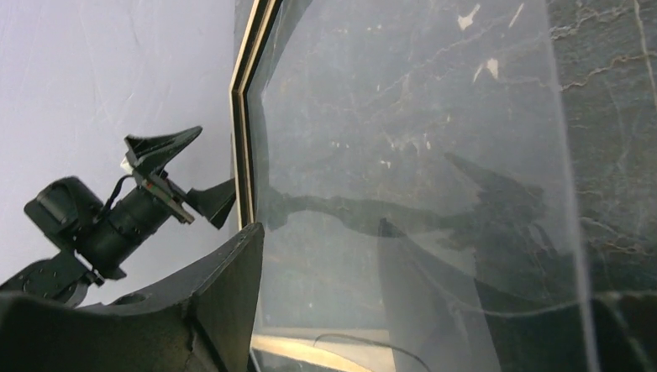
closest to cam between the spot at pixel (279,91) and the spot at pixel (475,206)?
=> the spot at pixel (475,206)
How far is the spot at pixel (279,91) from the spot at pixel (475,206)?
=> 26.1cm
Depth check: which is nearer the camera, the spot at pixel (139,328) or the spot at pixel (275,62)?
=> the spot at pixel (139,328)
